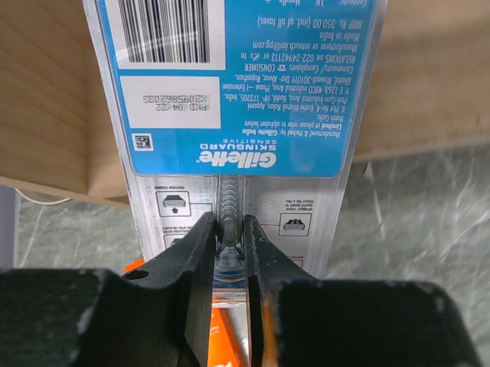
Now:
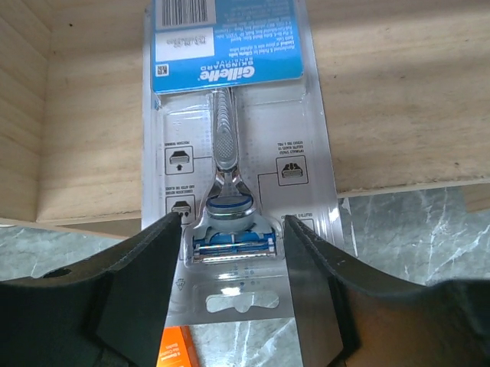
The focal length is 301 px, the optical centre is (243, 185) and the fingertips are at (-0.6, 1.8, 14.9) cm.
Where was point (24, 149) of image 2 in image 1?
[73, 130]
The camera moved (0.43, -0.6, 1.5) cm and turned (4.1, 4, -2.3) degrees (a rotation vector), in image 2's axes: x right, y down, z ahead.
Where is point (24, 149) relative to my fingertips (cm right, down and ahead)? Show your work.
Match in image 1: (73, 130)
Lens distortion: small
With the camera's turn undone = (73, 130) rotated by (-4.1, -4, 2.3) degrees = (48, 143)
Shift in x = 48 - 24 = 24 px
Pixels from centre = 48 - 243 = -195 px
Depth = (focal length × move right - pixels from centre × move ahead) / shift = (301 × 0.43 - (-195) × 1.5) / 24 = (129.43 - (-292.5)) / 24 = 421.93 / 24 = 17.6 cm
Right of the camera ≈ -13.1 cm
Down from the camera ≈ -2.1 cm
From the fingertips = (right, down, depth) - fingertips = (-13.1, -2.1, 17.6) - (-0.6, 1.8, 14.9) = (-12.5, -3.9, 2.7) cm
Would closing now pinch that exact spot? no
